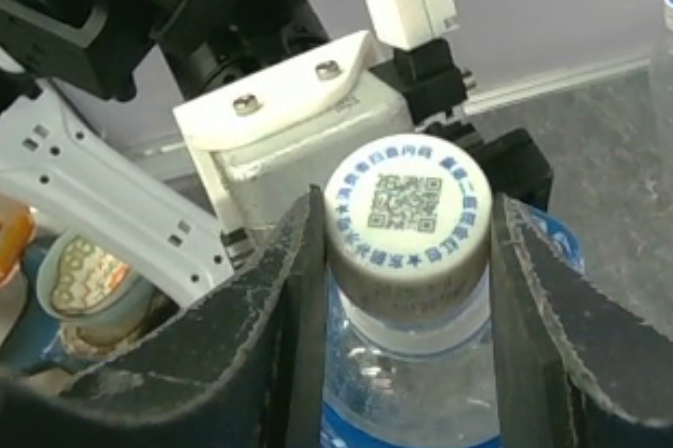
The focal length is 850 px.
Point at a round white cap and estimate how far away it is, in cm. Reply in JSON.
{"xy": [407, 198], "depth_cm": 13.7}
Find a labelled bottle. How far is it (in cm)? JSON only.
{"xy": [412, 425], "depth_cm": 16.8}
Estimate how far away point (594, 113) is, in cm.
77.4
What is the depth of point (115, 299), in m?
0.698
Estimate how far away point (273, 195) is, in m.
0.176
